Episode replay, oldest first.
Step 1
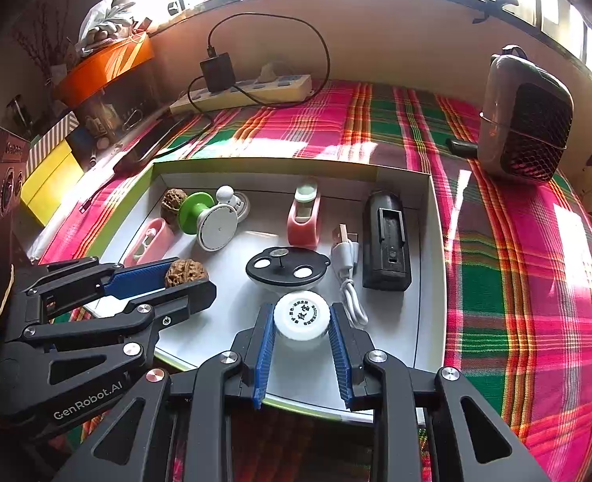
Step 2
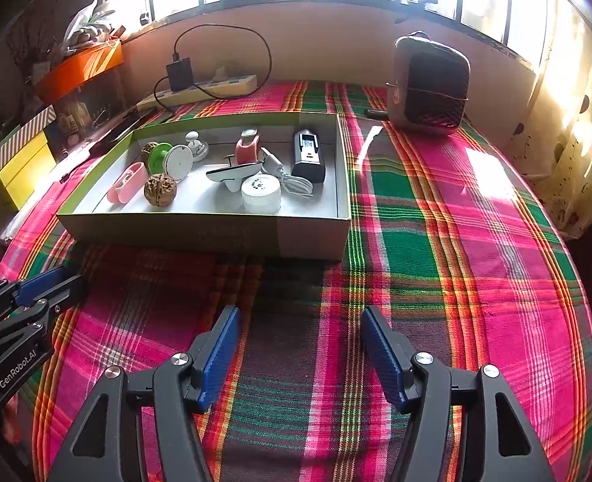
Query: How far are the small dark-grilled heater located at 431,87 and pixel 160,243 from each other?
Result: Roughly 32.9 cm.
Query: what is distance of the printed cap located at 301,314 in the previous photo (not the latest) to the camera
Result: Somewhere near 11.0 cm.
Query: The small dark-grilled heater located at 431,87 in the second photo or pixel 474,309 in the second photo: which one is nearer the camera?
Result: That's pixel 474,309 in the second photo.
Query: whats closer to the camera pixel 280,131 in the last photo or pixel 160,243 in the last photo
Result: Pixel 160,243 in the last photo is the nearer one.
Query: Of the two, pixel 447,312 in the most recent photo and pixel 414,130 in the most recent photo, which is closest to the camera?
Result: Pixel 447,312 in the most recent photo is the nearer one.
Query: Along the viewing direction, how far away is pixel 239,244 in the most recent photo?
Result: Looks like 13.9 cm.
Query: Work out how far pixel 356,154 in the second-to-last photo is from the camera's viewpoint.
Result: Pixel 356,154 in the second-to-last photo sits about 22.0 cm away.
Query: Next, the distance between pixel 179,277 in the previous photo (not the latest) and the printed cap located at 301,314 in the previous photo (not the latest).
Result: Best guess: 7.7 cm.
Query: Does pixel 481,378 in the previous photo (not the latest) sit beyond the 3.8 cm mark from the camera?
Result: Yes.
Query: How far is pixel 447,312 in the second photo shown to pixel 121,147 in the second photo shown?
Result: The distance is about 34.1 cm.
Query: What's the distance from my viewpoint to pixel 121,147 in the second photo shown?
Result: Looks like 21.3 cm.
